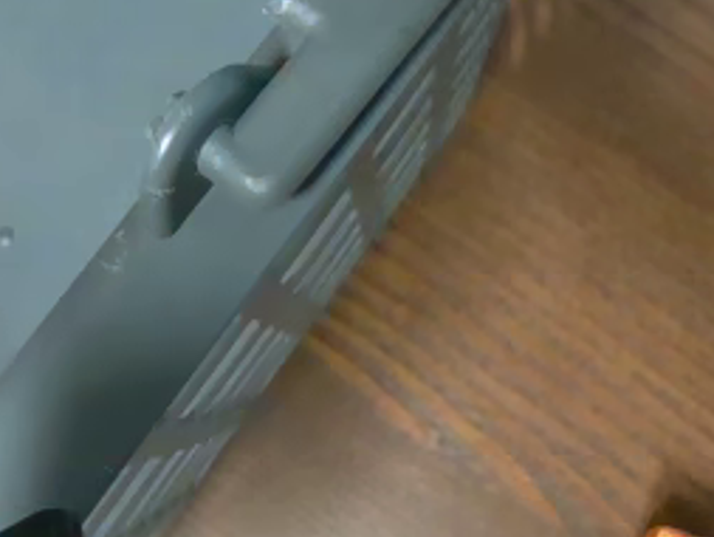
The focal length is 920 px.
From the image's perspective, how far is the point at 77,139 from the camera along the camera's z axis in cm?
35.3

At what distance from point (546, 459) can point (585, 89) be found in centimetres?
15.6

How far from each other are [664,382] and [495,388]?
0.069m

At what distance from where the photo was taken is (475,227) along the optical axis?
37.7 centimetres

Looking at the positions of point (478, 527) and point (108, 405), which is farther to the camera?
point (478, 527)

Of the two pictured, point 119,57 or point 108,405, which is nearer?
point 108,405

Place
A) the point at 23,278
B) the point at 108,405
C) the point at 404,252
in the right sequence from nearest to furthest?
the point at 108,405, the point at 23,278, the point at 404,252

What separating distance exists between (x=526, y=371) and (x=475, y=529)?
64mm

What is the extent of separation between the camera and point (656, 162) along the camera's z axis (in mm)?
373

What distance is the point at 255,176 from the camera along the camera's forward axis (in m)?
0.146

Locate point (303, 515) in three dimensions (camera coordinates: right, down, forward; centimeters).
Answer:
(-1.9, 9.6, 36.7)

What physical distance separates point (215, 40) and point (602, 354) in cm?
19.4

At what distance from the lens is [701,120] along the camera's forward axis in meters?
0.374

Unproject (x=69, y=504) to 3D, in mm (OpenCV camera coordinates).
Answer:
(-42, 35, 147)

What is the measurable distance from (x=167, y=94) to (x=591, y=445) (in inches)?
8.29

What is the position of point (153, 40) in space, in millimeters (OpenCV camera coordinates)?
(-74, -85, 358)

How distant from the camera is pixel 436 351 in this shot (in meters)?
0.371

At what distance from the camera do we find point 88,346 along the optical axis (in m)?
0.152

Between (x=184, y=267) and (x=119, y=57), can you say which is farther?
(x=119, y=57)

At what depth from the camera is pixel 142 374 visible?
152 mm

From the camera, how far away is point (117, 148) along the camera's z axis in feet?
1.155

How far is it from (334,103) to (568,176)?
0.246m

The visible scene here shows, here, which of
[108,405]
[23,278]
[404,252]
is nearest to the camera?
[108,405]
